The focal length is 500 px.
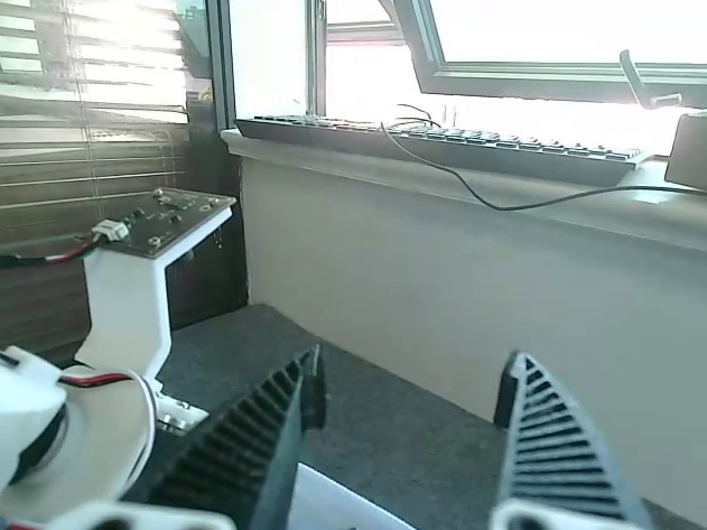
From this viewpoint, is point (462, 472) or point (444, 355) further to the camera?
point (444, 355)

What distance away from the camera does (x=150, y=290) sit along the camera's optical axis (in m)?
0.154

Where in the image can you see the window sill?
[621, 214]

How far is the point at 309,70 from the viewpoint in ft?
2.688

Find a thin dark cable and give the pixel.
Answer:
(501,207)

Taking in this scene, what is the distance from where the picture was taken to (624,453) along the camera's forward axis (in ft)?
1.441

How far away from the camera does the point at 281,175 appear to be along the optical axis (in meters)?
0.652

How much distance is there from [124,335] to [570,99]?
30.00 inches

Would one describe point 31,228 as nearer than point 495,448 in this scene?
No

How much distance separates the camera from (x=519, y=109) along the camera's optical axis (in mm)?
841

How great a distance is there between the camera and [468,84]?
2.876 ft

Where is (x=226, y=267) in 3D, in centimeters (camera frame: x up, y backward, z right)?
(-0.3, -76.6, -19.1)

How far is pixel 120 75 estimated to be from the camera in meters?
0.638

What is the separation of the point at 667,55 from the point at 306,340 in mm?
611

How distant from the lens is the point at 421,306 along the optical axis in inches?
21.78

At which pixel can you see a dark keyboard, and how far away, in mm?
(442, 142), 443 mm

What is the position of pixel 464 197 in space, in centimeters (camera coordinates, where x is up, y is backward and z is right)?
(5.9, -44.2, 9.8)

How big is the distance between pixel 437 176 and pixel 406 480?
0.916 ft

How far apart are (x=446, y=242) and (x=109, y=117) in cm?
45.0

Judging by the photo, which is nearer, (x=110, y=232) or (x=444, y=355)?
(x=110, y=232)
